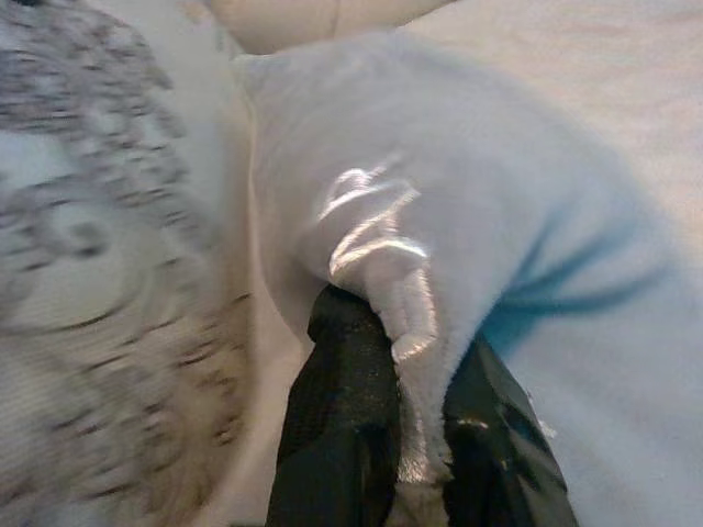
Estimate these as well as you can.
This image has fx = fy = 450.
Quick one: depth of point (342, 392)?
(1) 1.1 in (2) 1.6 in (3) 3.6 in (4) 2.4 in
4
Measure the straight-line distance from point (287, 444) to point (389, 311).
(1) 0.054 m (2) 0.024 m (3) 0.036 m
2
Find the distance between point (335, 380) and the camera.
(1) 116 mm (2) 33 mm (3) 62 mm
3
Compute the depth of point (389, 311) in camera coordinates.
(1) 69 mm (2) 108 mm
1
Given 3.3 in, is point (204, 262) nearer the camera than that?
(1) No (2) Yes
1
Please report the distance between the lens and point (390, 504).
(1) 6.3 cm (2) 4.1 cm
1
